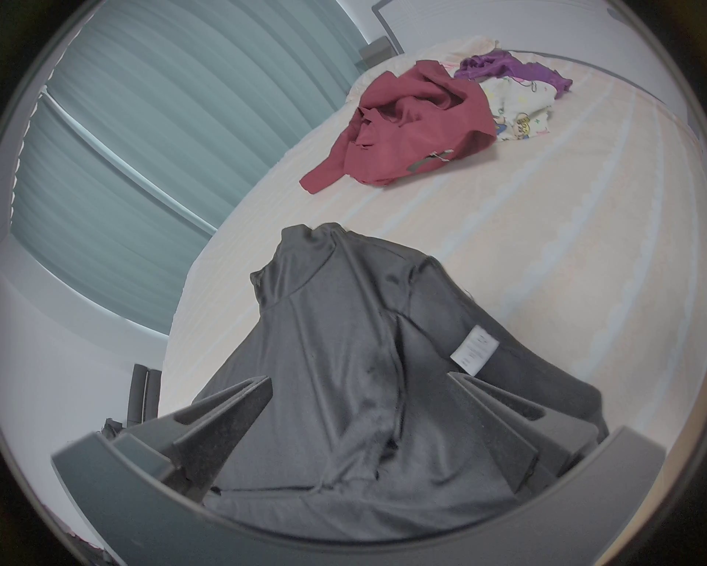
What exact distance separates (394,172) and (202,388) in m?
0.55

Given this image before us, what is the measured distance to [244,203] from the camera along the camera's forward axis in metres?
0.87

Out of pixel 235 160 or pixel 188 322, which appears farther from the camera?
pixel 235 160

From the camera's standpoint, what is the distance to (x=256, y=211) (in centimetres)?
62.4

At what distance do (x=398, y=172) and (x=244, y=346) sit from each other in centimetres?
34.2

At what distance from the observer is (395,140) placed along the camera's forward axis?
7.56 inches

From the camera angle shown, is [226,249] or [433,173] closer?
[433,173]

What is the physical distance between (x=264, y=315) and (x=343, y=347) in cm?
15.9

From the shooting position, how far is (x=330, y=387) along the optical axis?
16.7cm

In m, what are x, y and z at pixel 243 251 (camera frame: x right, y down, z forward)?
(-0.317, -0.090, 0.500)

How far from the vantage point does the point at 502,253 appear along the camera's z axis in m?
0.14

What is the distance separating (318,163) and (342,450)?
612mm

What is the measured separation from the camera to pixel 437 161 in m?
0.20

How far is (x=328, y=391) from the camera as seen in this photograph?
16.6 cm

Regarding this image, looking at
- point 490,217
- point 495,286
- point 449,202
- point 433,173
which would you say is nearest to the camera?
point 495,286

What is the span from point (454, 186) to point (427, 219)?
0.195 feet

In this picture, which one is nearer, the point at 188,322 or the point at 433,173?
the point at 433,173

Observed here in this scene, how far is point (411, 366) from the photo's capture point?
14.1 cm

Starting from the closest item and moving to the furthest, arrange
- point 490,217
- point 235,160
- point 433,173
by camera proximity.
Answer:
point 490,217 → point 433,173 → point 235,160

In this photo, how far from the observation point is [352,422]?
0.14 meters

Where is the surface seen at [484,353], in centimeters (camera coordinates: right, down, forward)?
(9.4, 5.0, 11.5)

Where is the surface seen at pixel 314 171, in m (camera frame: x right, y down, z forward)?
(-0.077, -0.220, 0.341)

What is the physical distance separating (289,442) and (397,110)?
0.49 meters
